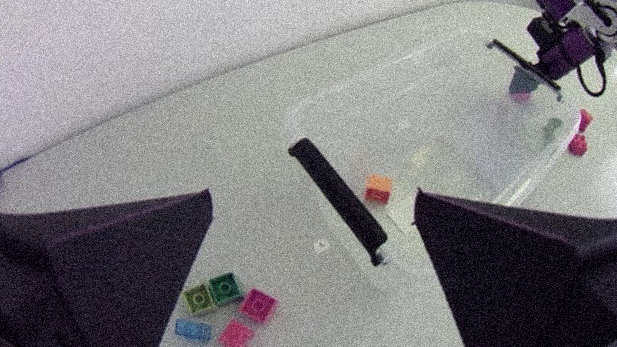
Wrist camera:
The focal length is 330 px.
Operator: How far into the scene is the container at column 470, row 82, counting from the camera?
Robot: 15.2 inches
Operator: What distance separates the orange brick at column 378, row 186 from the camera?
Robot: 15.9 inches
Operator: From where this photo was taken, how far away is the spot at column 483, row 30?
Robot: 25.2 inches
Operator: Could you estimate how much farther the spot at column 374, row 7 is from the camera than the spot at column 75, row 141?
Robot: 5.3 inches
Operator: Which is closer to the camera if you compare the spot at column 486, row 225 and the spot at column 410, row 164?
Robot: the spot at column 486, row 225
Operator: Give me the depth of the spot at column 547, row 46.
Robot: 15.1 inches
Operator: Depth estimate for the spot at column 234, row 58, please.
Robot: 23.1 inches
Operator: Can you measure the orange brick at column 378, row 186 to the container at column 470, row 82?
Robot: 7.3 inches
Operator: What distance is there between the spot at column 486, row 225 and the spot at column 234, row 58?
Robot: 23.5 inches
